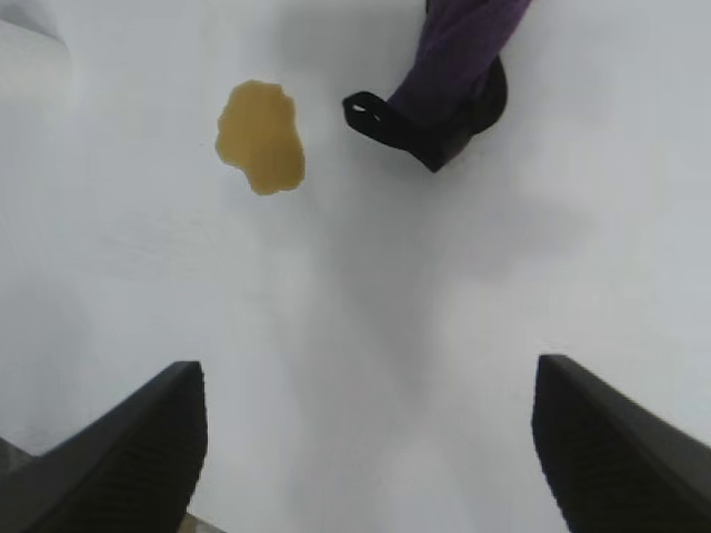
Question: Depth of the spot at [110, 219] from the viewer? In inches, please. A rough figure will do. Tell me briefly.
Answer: Approximately 16 in.

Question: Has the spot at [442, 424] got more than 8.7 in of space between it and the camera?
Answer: yep

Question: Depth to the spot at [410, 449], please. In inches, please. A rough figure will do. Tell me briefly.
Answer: That's 13 in.

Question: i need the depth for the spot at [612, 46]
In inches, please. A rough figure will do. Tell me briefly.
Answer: Somewhere near 10 in.

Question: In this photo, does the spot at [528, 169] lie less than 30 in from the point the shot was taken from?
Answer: yep

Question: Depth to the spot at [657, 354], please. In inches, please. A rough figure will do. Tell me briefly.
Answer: Around 10 in.

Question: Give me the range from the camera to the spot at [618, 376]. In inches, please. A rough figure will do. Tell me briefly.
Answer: About 11 in from the camera.

